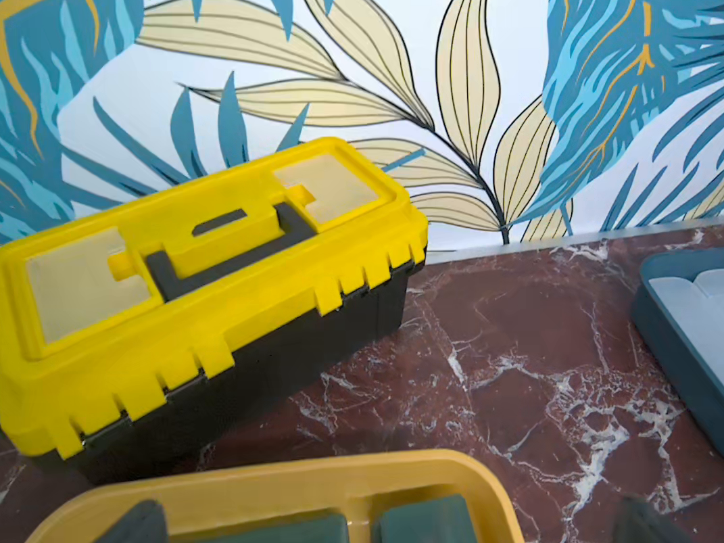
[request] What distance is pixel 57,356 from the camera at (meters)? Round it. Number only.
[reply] 0.31
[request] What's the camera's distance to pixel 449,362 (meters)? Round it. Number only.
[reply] 0.52
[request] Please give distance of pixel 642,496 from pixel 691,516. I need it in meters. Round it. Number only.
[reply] 0.04
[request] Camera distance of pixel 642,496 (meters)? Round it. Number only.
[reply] 0.42
